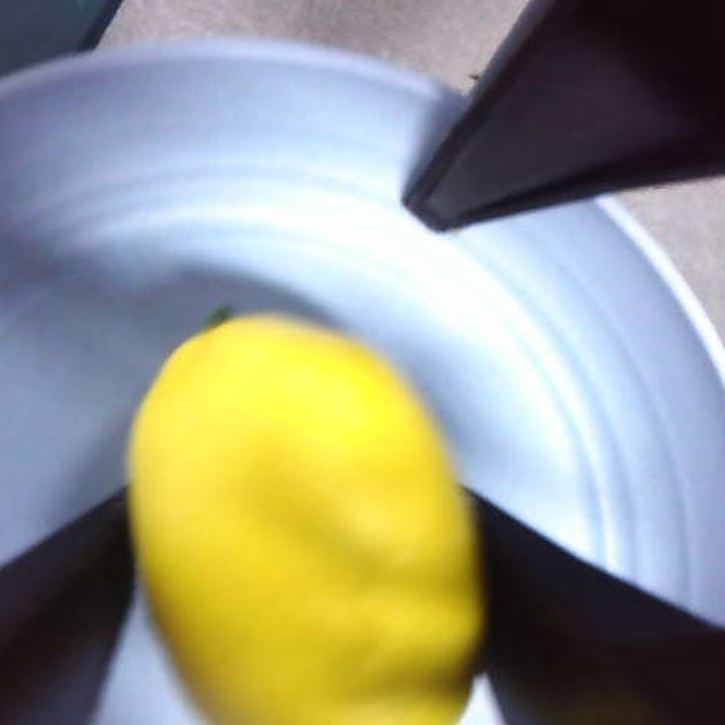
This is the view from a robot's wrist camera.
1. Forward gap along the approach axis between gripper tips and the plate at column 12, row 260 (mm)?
~24 millimeters
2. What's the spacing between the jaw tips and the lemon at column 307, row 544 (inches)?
~1.4 inches
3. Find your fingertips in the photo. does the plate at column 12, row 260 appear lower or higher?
Higher
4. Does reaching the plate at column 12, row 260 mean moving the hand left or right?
Left
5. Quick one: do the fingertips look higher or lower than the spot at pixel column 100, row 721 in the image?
Higher
